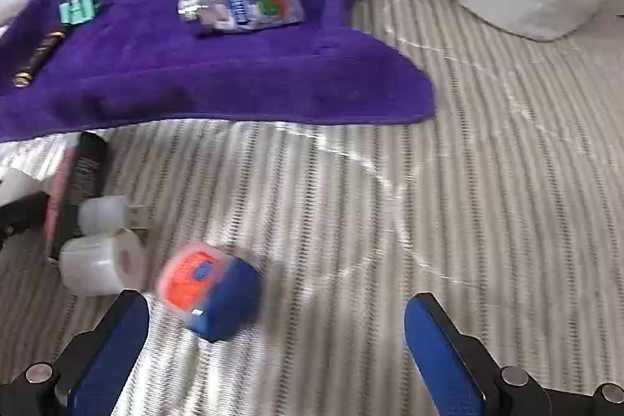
To make the jar's bounding box enclose the roll as well, do you extend it on the left or right side? -> left
If the image were flipped vertically, which would be further left, the jar or the roll? -> the roll
